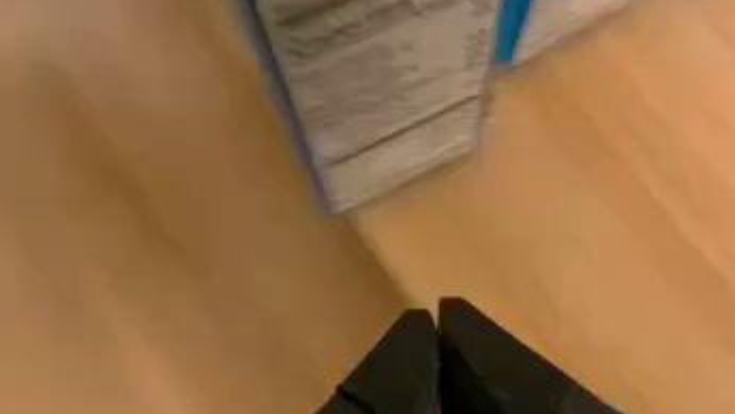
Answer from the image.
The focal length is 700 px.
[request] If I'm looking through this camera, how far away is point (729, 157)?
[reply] Roughly 17.4 cm from the viewpoint.
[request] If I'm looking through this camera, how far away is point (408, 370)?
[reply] Roughly 7.8 cm from the viewpoint.
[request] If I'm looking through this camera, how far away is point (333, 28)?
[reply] Roughly 11.3 cm from the viewpoint.
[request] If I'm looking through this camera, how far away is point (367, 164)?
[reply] Roughly 15.6 cm from the viewpoint.
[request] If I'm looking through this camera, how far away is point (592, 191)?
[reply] Roughly 17.1 cm from the viewpoint.
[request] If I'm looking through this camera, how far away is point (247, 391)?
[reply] Roughly 20.2 cm from the viewpoint.
